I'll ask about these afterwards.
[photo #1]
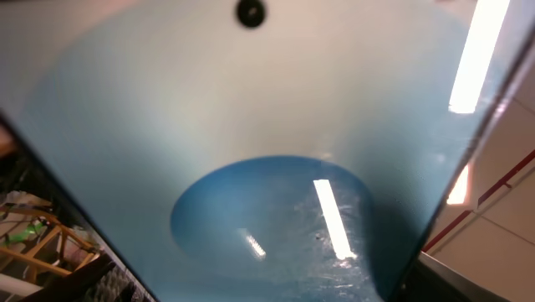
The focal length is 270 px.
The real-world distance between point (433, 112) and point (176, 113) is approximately 2.5 inches.
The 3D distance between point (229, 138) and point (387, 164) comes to 1.7 inches.
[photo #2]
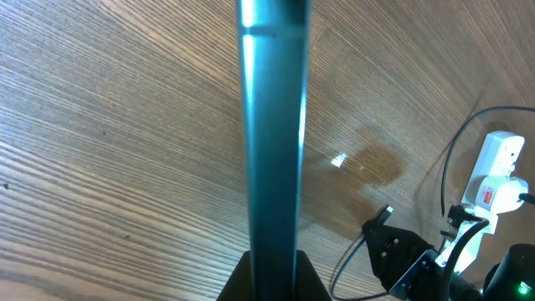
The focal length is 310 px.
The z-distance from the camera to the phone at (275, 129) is 1.9 inches.
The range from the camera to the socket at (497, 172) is 16.8 inches.
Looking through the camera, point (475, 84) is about 15.2 inches away.
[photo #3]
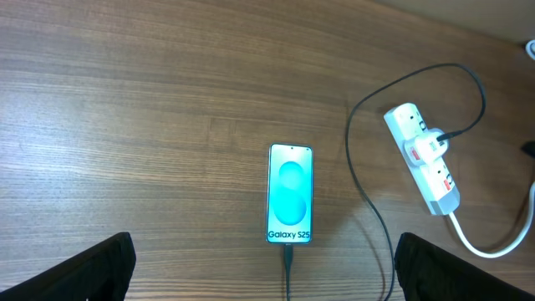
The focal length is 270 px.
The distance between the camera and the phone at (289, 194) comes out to 16.1 inches.
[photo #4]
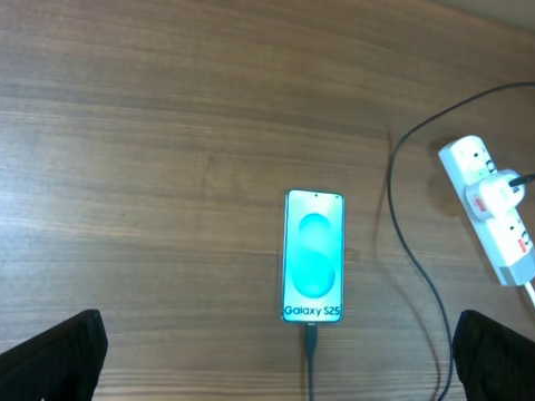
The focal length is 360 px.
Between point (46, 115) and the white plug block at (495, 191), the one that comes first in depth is point (46, 115).
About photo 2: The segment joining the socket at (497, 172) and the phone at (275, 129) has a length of 19.8 inches.
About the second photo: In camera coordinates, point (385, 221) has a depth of 16.6 inches.
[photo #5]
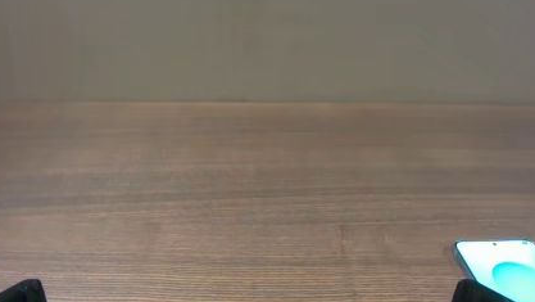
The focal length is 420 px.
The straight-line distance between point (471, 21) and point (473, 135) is 6.5 inches.
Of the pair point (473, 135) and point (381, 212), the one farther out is point (473, 135).
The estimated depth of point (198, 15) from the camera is 22.6 inches.
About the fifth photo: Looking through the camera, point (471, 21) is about 23.1 inches away.
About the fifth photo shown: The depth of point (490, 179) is 18.1 inches.
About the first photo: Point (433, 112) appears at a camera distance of 2.7 inches.
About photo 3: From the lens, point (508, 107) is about 23.8 inches away.
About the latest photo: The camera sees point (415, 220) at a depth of 15.6 inches.
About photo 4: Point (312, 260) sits 15.9 inches from the camera.
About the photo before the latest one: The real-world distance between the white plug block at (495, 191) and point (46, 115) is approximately 20.0 inches.
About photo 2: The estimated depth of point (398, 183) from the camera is 15.9 inches.
